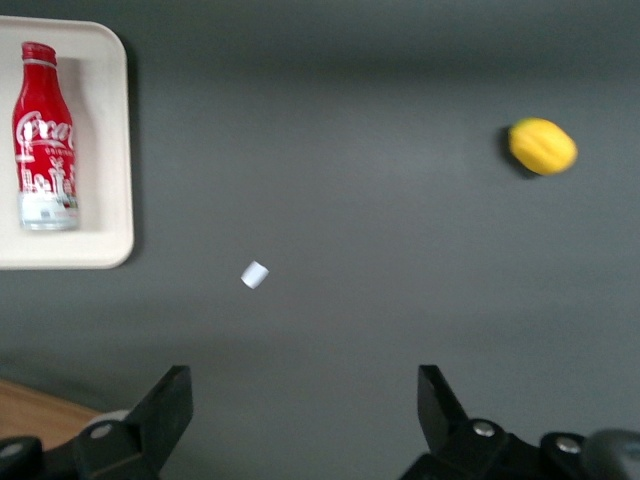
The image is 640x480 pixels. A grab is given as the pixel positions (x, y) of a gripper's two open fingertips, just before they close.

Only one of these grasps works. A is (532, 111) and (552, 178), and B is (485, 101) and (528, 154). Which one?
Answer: A

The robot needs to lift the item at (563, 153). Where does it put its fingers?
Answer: [[534, 115], [543, 178]]

